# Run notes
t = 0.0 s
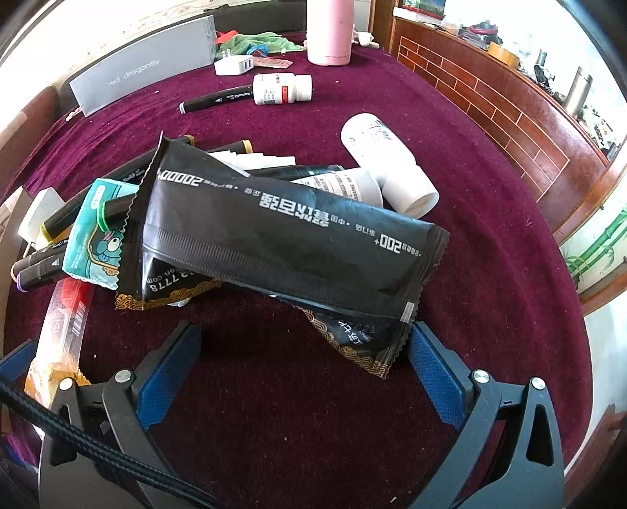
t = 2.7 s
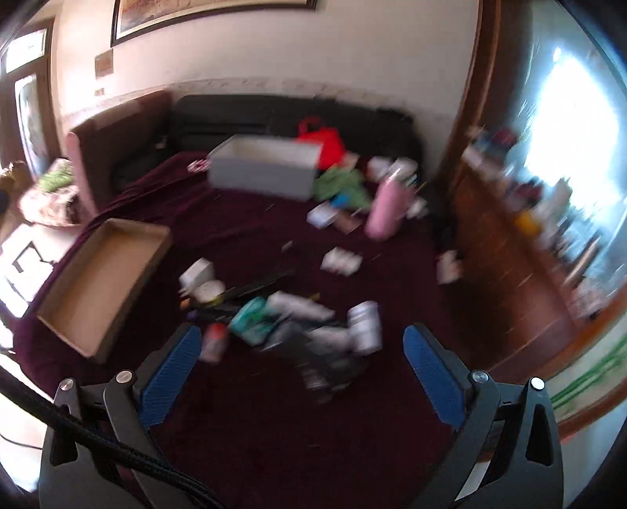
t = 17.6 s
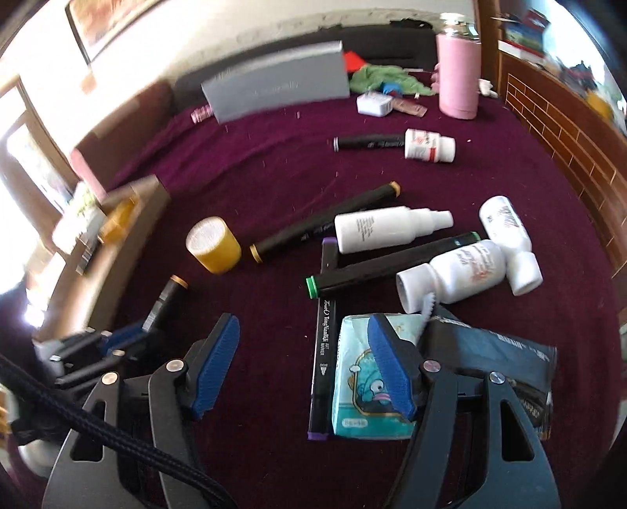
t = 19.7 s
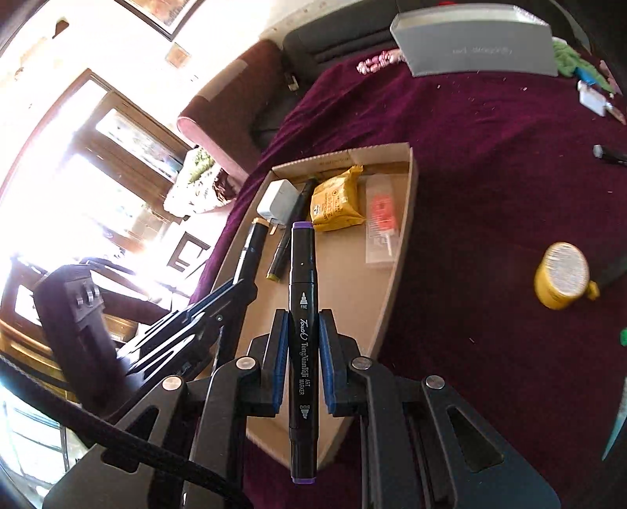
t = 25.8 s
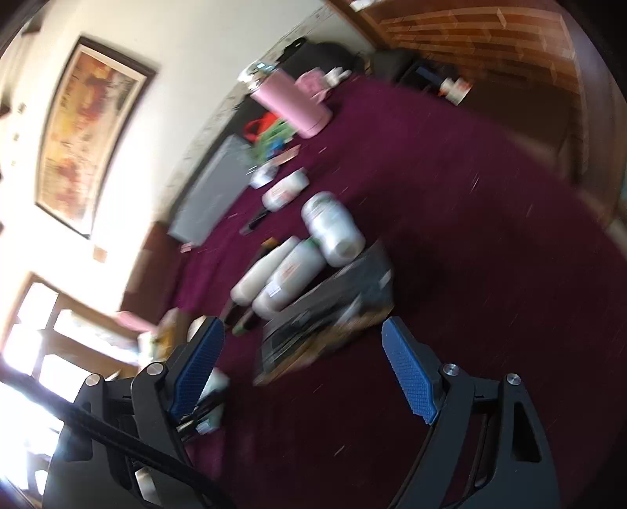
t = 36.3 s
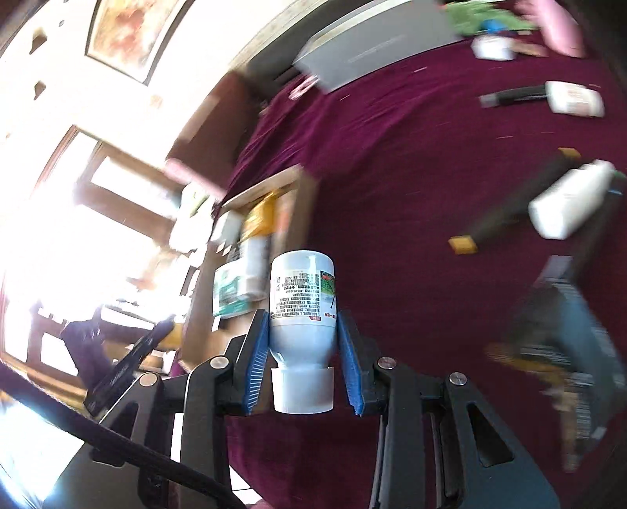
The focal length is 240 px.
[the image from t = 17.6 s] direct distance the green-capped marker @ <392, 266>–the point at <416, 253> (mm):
21
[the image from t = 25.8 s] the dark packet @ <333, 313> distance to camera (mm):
161
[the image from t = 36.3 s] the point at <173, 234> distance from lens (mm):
2459
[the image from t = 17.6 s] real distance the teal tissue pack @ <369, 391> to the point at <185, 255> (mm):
213
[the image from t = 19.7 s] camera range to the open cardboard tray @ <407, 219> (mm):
172
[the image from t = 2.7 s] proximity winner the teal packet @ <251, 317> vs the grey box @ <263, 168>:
teal packet
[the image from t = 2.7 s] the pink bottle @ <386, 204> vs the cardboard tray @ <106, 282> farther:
pink bottle
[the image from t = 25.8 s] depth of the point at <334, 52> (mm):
1028
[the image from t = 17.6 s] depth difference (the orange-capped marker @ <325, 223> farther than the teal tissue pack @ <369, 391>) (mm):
86
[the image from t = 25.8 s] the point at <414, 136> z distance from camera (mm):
211
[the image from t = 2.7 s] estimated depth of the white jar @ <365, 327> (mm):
309
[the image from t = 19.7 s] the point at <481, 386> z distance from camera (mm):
111
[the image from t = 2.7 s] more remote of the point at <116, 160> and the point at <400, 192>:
point at <116, 160>
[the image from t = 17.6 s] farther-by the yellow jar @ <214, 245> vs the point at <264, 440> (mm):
63
